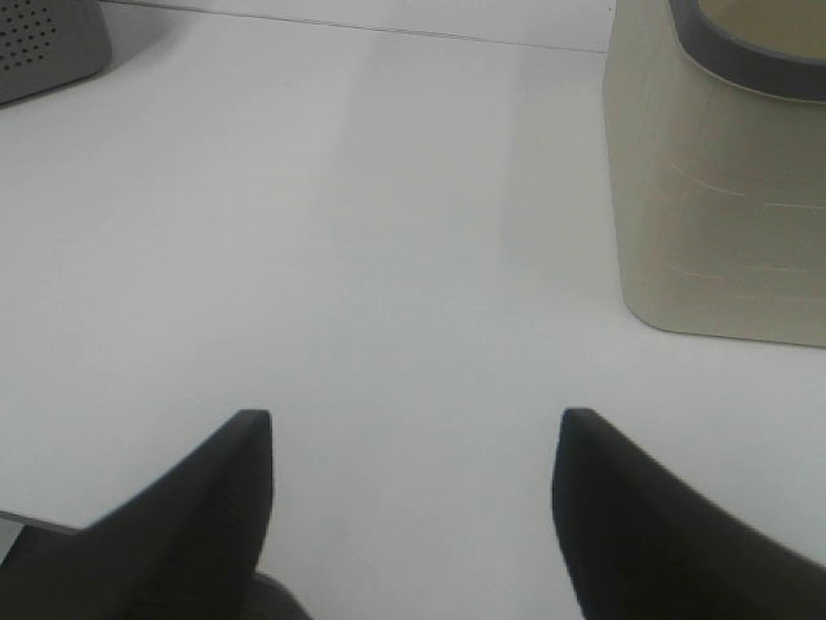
The lateral correction needed for the beige bin @ (715,83) is to the right.
The three-part move needed to put the fingertips on the white tag @ (9,530) is 21.8 cm left, 18.0 cm down and 19.0 cm forward.
Ignoring sideways offset, the beige bin @ (715,83) is ahead of the fingertips along the tool axis by 20.9 cm.
To line the gripper up with the beige bin @ (715,83) in its own frame, it must move 5.3 cm up.
